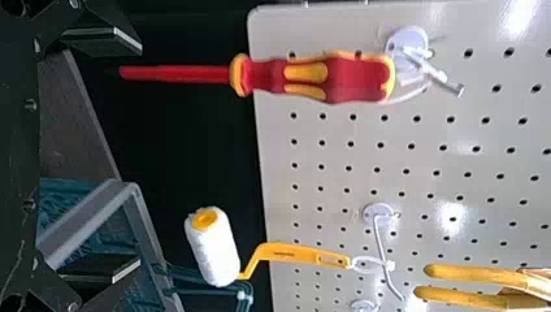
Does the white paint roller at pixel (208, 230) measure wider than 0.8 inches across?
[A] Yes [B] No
A
